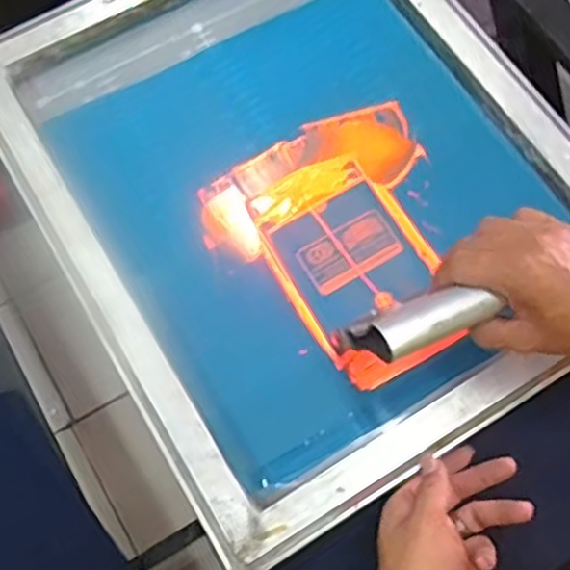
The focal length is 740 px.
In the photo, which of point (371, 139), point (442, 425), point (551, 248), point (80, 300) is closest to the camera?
point (551, 248)

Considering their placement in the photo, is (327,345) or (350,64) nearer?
(327,345)

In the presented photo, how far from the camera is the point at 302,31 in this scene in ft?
2.31

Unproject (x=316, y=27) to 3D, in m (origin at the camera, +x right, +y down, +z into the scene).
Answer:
(0.030, -0.242, 0.703)

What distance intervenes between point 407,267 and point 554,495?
0.25 metres

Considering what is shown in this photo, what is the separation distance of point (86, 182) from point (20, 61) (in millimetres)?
135

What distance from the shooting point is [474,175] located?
62.6cm

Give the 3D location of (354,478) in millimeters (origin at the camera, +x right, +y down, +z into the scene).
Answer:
(50, 137, 516)

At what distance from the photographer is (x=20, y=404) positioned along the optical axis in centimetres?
57.7

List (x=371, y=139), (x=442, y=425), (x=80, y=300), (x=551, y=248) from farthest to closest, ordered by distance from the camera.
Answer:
(x=371, y=139) > (x=80, y=300) > (x=442, y=425) > (x=551, y=248)

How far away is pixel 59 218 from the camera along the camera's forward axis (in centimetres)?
61.0

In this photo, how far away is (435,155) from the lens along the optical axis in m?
0.64

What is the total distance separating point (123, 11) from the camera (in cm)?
68.9

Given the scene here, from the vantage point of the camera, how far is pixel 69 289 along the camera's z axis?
592 millimetres

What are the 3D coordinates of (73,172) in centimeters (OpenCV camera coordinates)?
(-17.7, -9.4, 63.1)

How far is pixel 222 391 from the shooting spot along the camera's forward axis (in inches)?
22.23

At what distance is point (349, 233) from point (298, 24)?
22.7cm

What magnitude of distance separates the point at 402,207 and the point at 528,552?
0.34 metres

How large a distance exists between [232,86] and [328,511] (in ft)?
1.28

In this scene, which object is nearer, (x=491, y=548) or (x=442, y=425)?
(x=491, y=548)

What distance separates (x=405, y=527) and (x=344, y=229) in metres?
0.26

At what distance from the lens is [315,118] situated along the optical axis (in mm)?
662
